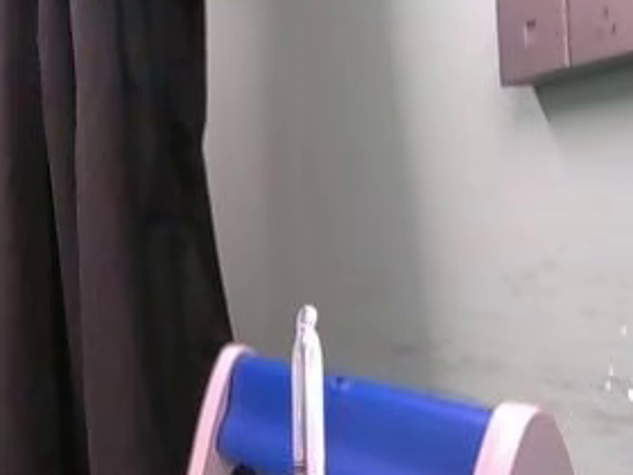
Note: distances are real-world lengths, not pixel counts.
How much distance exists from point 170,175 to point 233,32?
1.352 ft

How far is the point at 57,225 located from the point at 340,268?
0.379 m

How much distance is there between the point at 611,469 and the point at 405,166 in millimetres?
428

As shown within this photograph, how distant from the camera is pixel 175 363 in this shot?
111.4 centimetres

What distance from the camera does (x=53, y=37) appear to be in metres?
1.080

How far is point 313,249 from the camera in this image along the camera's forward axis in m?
1.279

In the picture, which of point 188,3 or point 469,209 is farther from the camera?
point 188,3

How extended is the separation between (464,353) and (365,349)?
7.96 inches

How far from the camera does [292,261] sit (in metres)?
1.327

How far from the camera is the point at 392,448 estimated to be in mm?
452

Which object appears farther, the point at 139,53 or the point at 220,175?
the point at 220,175

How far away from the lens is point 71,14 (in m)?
1.073

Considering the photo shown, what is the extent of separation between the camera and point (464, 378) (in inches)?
39.53

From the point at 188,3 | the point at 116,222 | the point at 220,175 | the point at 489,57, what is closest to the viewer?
the point at 489,57

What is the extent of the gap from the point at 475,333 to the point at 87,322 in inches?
17.55

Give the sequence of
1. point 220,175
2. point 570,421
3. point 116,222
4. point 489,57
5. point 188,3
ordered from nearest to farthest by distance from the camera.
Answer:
point 570,421
point 489,57
point 116,222
point 188,3
point 220,175

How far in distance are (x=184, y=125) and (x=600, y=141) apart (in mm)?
540

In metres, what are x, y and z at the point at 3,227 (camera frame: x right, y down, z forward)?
(-0.391, -0.013, 1.093)

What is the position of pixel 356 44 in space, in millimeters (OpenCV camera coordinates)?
(48, -242, 1157)

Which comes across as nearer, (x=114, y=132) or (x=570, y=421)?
(x=570, y=421)

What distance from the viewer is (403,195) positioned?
3.562 feet

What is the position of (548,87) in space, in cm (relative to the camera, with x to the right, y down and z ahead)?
(22.0, -14.2, 88.2)

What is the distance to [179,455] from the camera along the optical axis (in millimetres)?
1097
